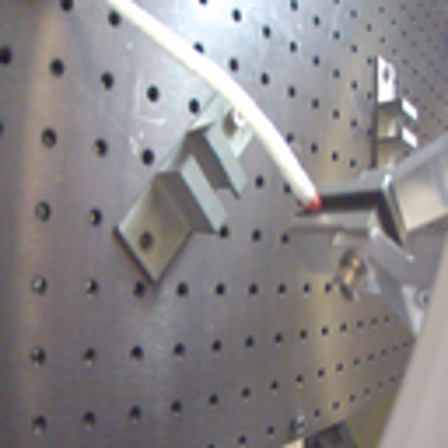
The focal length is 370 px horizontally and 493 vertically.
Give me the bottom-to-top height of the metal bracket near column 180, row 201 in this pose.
3.0 cm.
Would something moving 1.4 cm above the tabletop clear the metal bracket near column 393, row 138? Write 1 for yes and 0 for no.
0
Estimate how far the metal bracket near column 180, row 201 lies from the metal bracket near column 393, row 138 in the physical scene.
20.2 cm.
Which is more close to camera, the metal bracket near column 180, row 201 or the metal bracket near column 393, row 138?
The metal bracket near column 180, row 201.
